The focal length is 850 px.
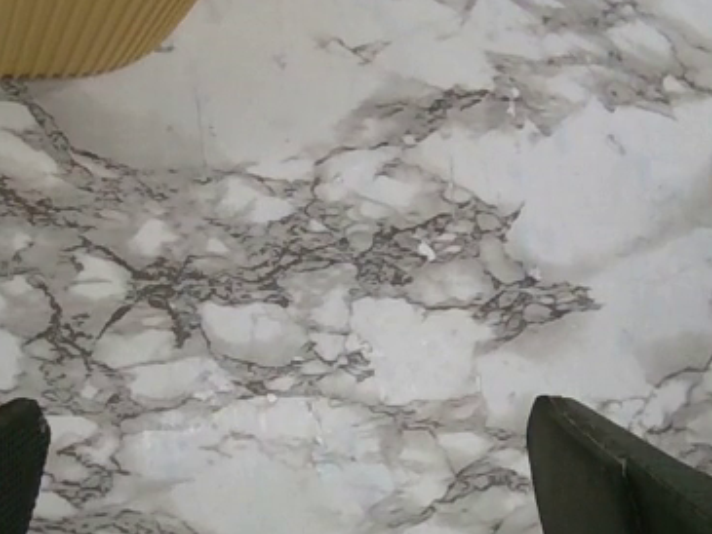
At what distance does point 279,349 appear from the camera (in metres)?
0.30

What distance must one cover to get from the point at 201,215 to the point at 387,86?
103 millimetres

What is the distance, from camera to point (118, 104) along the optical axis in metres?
0.30

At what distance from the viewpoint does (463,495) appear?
0.33 metres

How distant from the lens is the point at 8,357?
0.851 ft

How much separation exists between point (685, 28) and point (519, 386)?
0.23 m

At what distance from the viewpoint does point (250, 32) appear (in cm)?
33.2

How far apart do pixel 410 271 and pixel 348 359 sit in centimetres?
4.7

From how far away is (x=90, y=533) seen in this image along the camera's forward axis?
258 mm

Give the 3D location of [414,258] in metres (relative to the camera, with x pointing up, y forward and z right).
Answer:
(0.003, 0.342, 0.023)

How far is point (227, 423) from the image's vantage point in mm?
288

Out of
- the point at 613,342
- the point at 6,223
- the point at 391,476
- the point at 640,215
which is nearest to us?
the point at 6,223

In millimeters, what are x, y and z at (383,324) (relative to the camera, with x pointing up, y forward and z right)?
(-23, 328, 10)

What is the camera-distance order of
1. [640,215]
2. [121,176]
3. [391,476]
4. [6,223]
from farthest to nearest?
1. [640,215]
2. [391,476]
3. [121,176]
4. [6,223]

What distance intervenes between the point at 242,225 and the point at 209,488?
0.10 meters

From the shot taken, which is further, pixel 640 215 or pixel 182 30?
pixel 640 215

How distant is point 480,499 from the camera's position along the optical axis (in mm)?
329

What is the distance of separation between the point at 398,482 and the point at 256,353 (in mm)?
73

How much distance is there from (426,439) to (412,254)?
0.07 meters

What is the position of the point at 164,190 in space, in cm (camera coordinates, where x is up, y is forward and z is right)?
(2.7, 29.8, -6.8)

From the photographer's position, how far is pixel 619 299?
39.0cm

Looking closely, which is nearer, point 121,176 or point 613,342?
point 121,176

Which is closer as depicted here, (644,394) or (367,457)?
(367,457)
